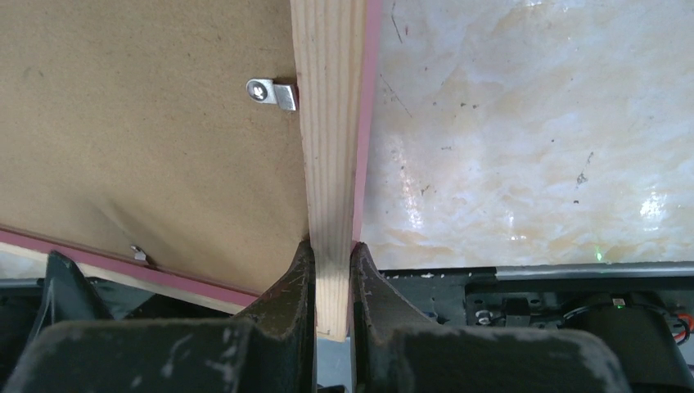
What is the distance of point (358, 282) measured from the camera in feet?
0.322

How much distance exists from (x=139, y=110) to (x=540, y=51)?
0.172 meters

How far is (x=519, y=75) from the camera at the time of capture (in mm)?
148

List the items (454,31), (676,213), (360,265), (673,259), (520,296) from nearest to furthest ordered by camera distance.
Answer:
(360,265)
(454,31)
(676,213)
(673,259)
(520,296)

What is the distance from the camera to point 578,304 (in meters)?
0.251

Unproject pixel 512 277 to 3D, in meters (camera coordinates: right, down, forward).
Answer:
(0.124, 0.059, 0.263)

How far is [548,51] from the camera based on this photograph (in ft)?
0.455

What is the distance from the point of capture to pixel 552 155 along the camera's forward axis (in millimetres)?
176

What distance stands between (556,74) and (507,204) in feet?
0.270

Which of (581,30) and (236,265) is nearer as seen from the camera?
(581,30)

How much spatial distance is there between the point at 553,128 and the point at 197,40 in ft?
0.515

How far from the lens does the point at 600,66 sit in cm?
14.0

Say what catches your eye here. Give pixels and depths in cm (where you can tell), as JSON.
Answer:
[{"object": "rail", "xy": [331, 123], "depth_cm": 9.4}, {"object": "metal clip", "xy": [274, 92]}]

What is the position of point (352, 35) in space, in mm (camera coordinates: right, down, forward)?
(1, -36, 78)

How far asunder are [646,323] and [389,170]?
0.650 feet

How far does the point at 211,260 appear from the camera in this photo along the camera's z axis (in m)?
0.218

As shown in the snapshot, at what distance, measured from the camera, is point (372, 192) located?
21.4cm
